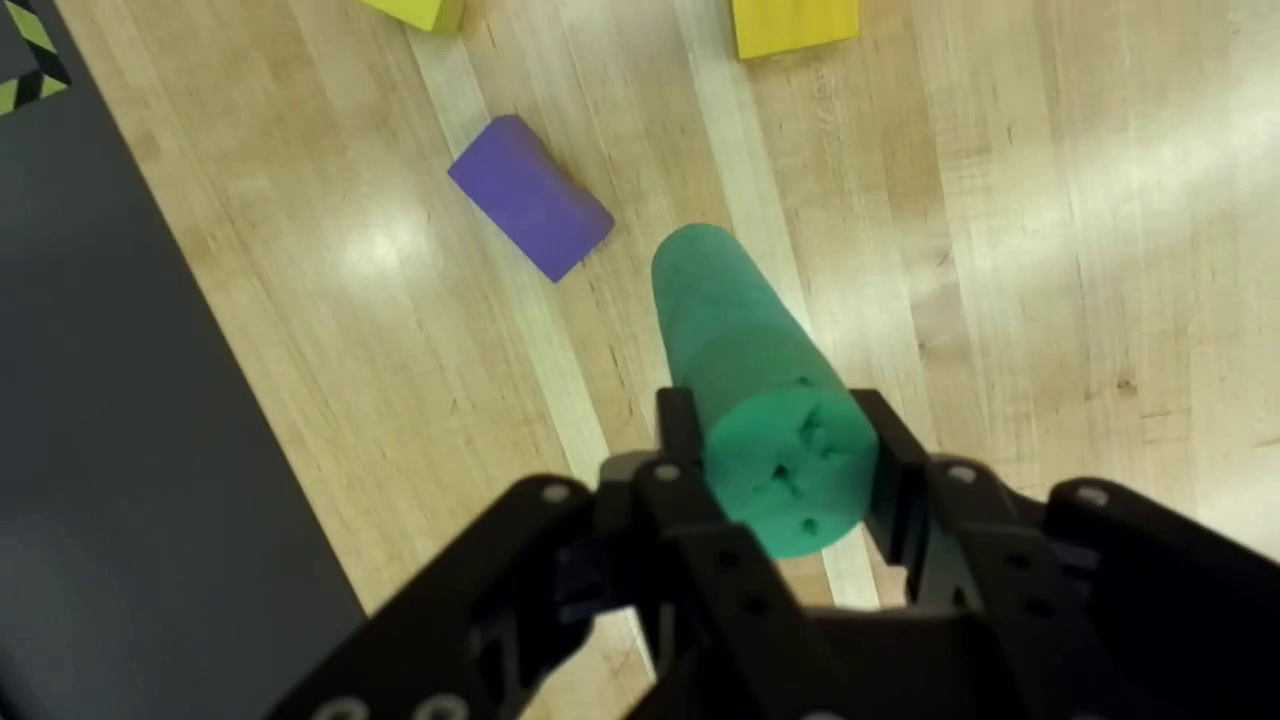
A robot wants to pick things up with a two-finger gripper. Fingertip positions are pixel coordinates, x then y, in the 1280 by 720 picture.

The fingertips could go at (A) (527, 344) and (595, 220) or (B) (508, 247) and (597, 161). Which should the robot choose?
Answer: B

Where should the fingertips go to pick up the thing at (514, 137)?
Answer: [[497, 254], [581, 123]]

